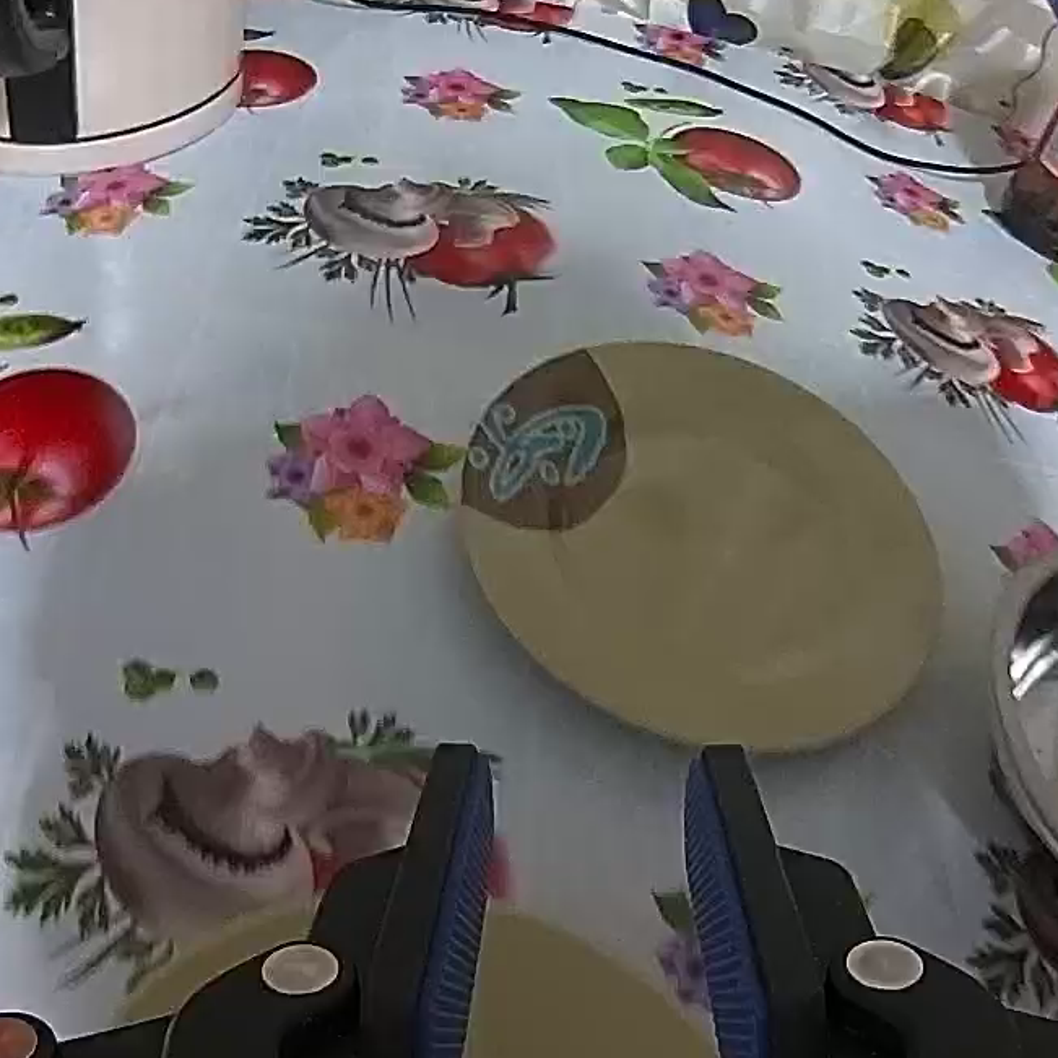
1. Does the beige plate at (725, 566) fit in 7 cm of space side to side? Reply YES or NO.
NO
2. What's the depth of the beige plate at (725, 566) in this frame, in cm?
The camera is 29.9 cm from the beige plate at (725, 566).
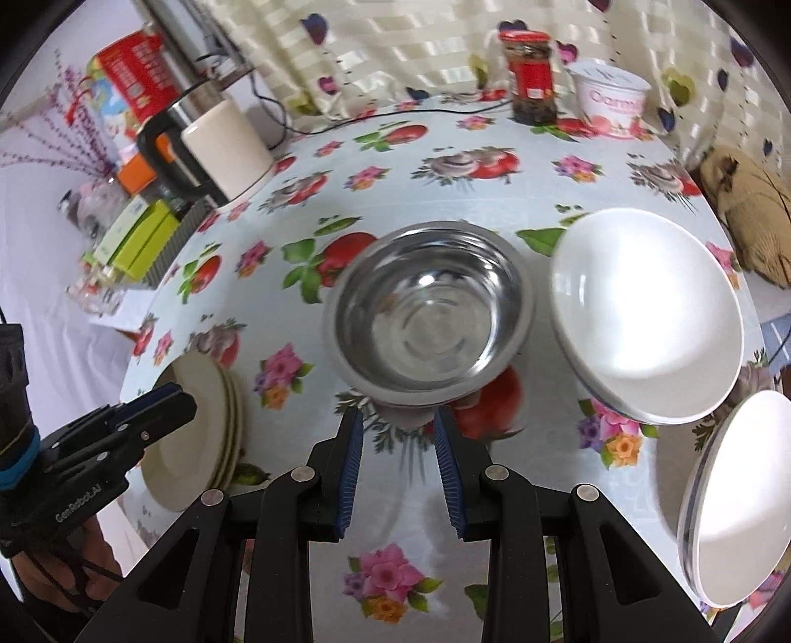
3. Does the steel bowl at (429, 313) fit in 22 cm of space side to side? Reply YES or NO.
YES
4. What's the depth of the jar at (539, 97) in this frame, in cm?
The camera is 25.7 cm from the jar at (539, 97).
